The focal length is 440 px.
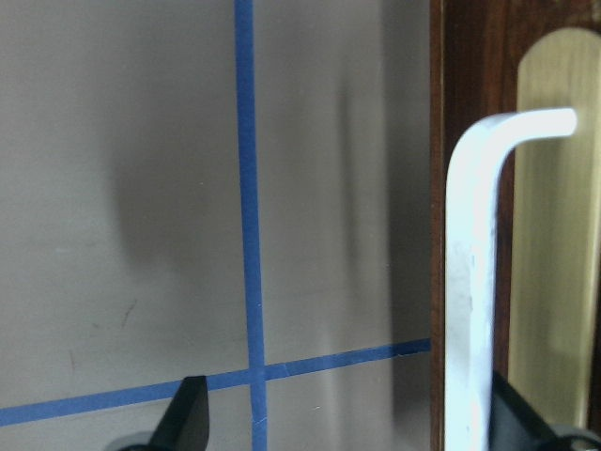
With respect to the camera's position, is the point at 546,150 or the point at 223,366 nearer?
the point at 546,150

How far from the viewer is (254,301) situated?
26.6 centimetres

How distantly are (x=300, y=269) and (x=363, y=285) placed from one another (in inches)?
1.85

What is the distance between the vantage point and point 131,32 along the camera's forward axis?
0.721ft

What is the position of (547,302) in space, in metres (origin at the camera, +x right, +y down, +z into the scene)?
(0.085, 0.026, 0.151)

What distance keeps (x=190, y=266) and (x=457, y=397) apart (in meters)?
0.162

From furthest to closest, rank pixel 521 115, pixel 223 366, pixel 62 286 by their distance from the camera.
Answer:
1. pixel 223 366
2. pixel 62 286
3. pixel 521 115

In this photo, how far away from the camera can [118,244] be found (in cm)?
23.6

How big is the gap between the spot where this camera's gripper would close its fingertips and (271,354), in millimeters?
122

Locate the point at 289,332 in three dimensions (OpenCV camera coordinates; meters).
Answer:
(-0.008, 0.067, 0.277)

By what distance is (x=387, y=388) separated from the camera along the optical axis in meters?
0.309

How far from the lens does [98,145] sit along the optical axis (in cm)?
22.4

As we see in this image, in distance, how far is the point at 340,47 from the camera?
10.08 inches

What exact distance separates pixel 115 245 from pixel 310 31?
16.1cm

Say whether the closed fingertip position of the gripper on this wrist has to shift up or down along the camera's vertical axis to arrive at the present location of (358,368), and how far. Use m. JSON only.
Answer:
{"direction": "down", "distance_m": 0.040}

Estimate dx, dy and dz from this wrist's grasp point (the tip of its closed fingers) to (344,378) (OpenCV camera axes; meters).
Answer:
(0.016, 0.045, 0.136)

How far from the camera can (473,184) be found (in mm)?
131

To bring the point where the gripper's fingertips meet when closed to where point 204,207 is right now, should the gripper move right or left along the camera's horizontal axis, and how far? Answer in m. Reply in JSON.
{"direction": "left", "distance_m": 0.068}

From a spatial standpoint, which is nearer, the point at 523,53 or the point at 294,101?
the point at 523,53

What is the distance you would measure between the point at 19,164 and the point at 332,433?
0.827 ft

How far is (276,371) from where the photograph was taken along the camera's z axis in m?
0.279

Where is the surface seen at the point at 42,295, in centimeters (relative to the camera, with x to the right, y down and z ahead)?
(-13.7, 3.6, 22.8)

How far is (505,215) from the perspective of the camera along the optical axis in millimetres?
173

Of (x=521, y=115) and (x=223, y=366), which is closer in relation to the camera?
(x=521, y=115)

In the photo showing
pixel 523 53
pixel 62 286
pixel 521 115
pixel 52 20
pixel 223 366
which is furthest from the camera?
pixel 223 366

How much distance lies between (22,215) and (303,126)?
0.156 meters
